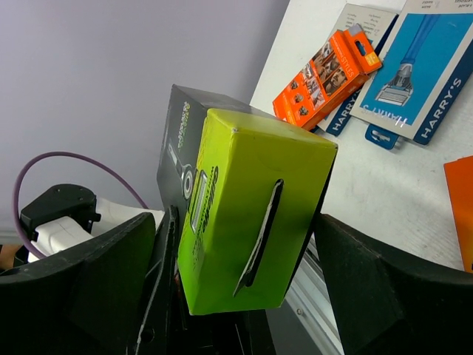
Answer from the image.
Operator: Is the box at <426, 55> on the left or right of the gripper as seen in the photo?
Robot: Right.
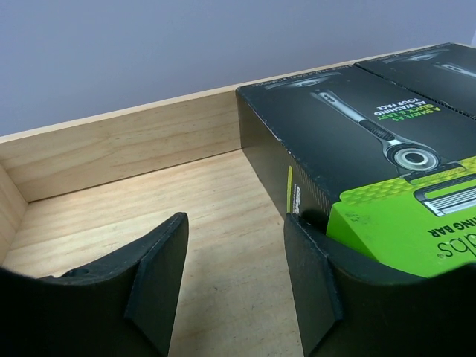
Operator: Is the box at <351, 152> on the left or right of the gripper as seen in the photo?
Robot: Right.
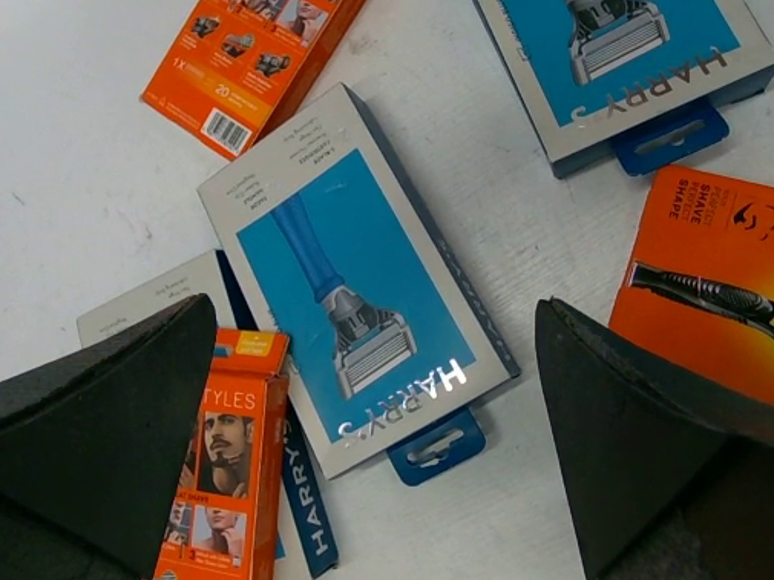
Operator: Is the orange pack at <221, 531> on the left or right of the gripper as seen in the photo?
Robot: Left.
